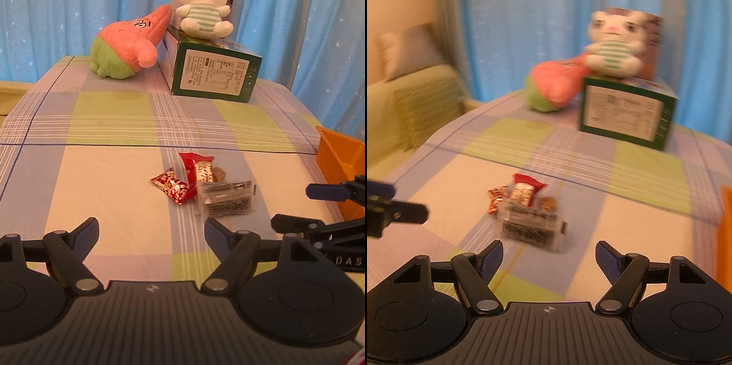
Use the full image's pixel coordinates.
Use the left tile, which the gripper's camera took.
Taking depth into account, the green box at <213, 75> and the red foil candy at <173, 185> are 30.5 centimeters apart.
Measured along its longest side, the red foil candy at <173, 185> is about 4.7 centimeters.
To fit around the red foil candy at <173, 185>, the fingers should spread 2.5 centimeters.
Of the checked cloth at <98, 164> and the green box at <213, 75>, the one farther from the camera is the green box.
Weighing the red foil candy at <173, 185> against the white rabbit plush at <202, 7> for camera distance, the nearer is the red foil candy.
